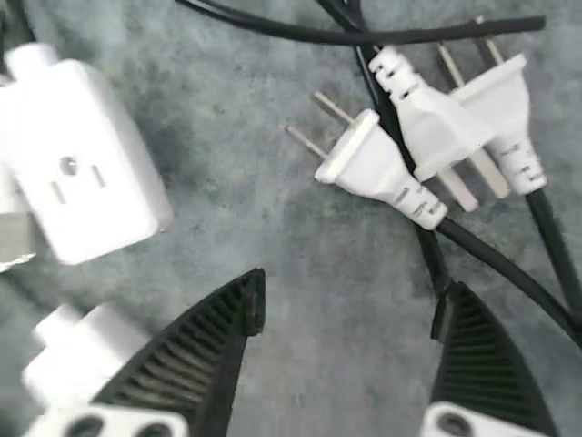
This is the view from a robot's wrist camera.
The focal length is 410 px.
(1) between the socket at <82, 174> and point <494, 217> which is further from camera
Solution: Point <494, 217>
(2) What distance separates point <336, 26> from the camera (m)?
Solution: 0.119 metres
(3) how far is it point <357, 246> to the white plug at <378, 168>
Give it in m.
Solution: 0.028 metres
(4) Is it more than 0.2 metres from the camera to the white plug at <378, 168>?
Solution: No
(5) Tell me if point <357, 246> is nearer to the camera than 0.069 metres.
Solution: No
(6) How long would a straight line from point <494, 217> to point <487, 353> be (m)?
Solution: 0.056 metres
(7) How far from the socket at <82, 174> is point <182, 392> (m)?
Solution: 0.063 metres
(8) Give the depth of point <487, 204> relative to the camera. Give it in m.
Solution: 0.133 metres
